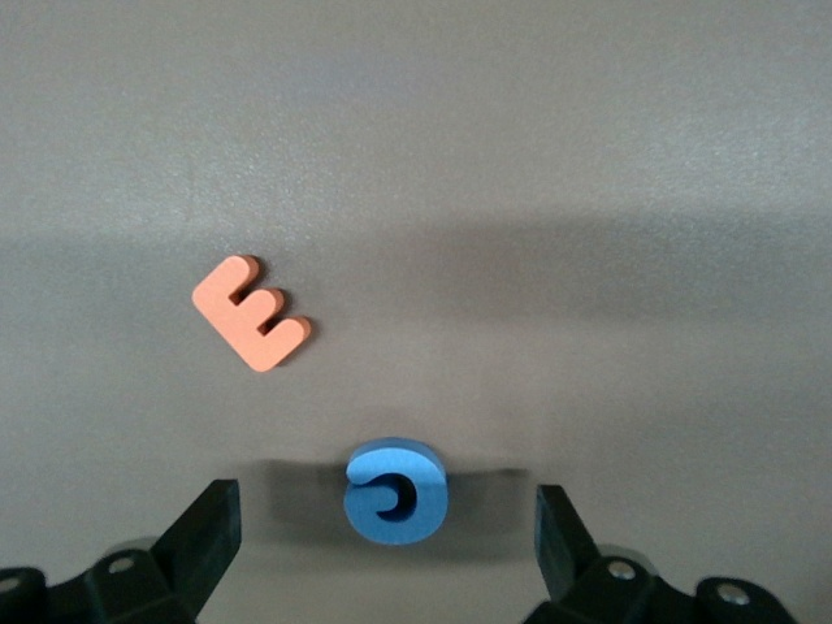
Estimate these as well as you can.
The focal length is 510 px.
Prompt: I need the distance from the fingertips to the blue letter near column 397, row 490.
Response: 15 mm

